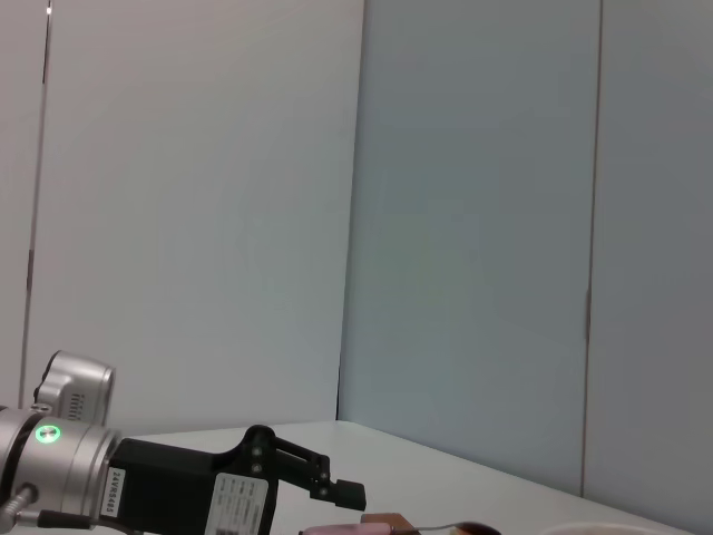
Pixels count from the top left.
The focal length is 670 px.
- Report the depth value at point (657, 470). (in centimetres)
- 60.2 cm
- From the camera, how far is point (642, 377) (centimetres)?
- 62.1 cm
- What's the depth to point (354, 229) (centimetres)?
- 97.1 cm
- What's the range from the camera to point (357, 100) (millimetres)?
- 983 mm
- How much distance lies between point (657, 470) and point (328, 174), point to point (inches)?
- 22.2 in
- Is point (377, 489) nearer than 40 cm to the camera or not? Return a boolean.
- false
